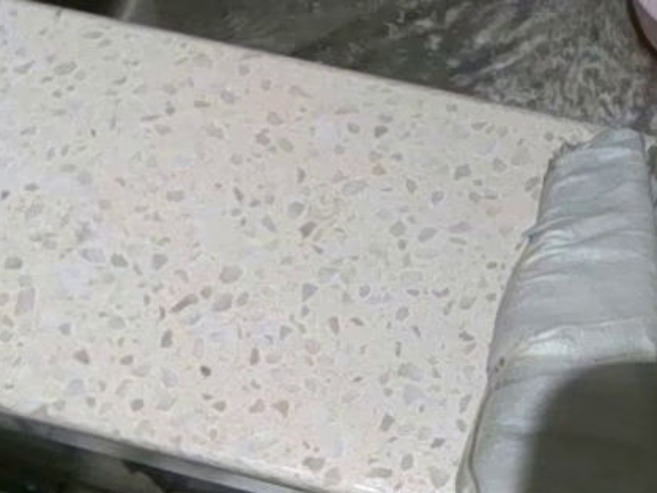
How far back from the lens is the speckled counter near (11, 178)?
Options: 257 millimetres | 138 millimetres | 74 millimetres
257 millimetres
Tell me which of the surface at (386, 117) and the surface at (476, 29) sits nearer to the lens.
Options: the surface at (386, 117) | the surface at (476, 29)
the surface at (386, 117)
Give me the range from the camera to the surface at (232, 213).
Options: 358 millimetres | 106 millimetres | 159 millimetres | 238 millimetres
238 millimetres
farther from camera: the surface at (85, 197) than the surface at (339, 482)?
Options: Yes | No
Yes
